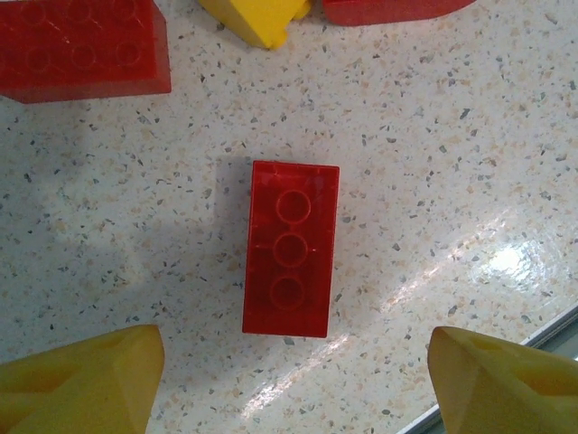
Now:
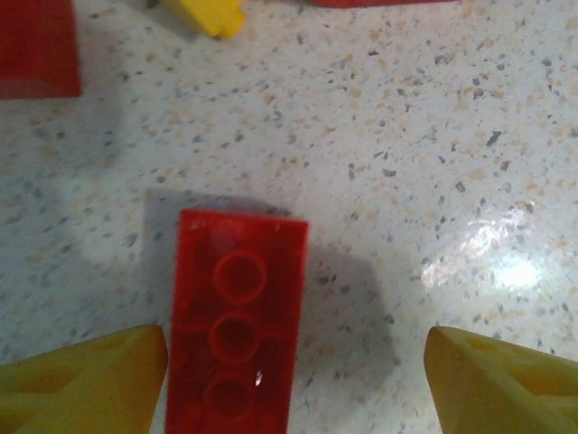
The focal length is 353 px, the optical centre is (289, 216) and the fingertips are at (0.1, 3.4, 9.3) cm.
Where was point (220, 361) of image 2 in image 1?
[281, 266]
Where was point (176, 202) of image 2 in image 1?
[239, 165]
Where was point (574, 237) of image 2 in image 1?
[528, 183]
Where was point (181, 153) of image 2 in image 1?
[242, 130]
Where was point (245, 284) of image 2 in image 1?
[296, 212]
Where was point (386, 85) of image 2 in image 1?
[386, 78]
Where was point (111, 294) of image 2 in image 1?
[193, 234]
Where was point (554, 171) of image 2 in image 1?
[510, 135]
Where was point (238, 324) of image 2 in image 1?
[292, 240]
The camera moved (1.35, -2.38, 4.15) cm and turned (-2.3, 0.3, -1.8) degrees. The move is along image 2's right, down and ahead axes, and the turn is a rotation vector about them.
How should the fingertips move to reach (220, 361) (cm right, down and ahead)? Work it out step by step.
Same point in image 1: (281, 266)
Lens distortion: small
Without the rotation = (281, 266) rotated by (2.3, -0.3, 1.8) degrees = (278, 251)
Parallax in y = 251 - 361 = -110 px
Pixels from centre = 251 - 216 = 35 px
Depth = (focal length * move down - pixels from centre * move ahead) / parallax = (353 * (-2.38) - 35 * 4.15) / (-110) = (-840.14 - 145.25) / (-110) = -985.39 / (-110) = 9.0 cm
Right of the camera = (x - centre x) * depth / focal length = (220 - 289) * 9.0 / 353 = -1.8 cm
Down from the camera = (y - centre y) * depth / focal length = (361 - 216) * 9.0 / 353 = 3.7 cm
From the fingertips = (right, down, depth) - fingertips = (-1.8, 3.7, 9.0) - (0.1, 3.4, 9.3) = (-1.9, 0.3, -0.3) cm
Between the fingers? yes
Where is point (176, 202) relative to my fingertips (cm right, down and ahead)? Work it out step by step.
Same point in image 1: (239, 165)
Lens distortion: small
Without the rotation = (239, 165) rotated by (2.3, -0.3, 1.8) degrees = (239, 149)
Parallax in x = 239 - 176 = 63 px
Pixels from centre = 239 - 289 = -50 px
Depth = (focal length * move right - pixels from centre * move ahead) / parallax = (353 * 1.35 - (-50) * 4.15) / 63 = (476.55 - (-207.5)) / 63 = 684.05 / 63 = 10.9 cm
Right of the camera = (x - centre x) * depth / focal length = (176 - 289) * 10.9 / 353 = -3.5 cm
Down from the camera = (y - centre y) * depth / focal length = (202 - 216) * 10.9 / 353 = -0.4 cm
From the fingertips = (right, down, depth) - fingertips = (-3.5, -0.4, 10.9) - (0.1, 3.4, 9.3) = (-3.6, -3.8, 1.6) cm
Between the fingers? no
